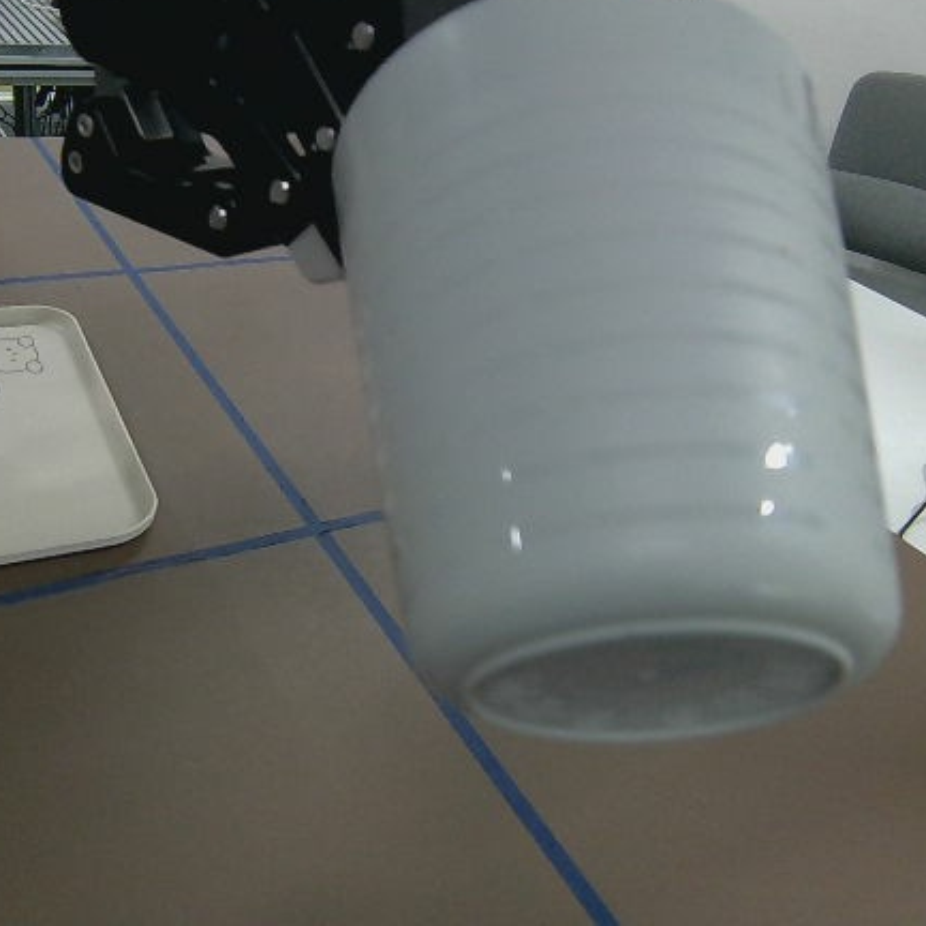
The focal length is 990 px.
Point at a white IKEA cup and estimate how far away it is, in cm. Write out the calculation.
Position in the image: (591, 236)
Edge pixels: (371, 401), (852, 319)
Size in pixels = √((852 − 371)² + (401 − 319)²) = 488 px
Real size ≈ 7.5 cm
Distance from the camera = focal length × real size / size in pixels = 990 × 7.5 / 488 = 15.2 cm
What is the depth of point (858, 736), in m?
0.544
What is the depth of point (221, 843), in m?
0.441
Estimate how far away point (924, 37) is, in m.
2.473
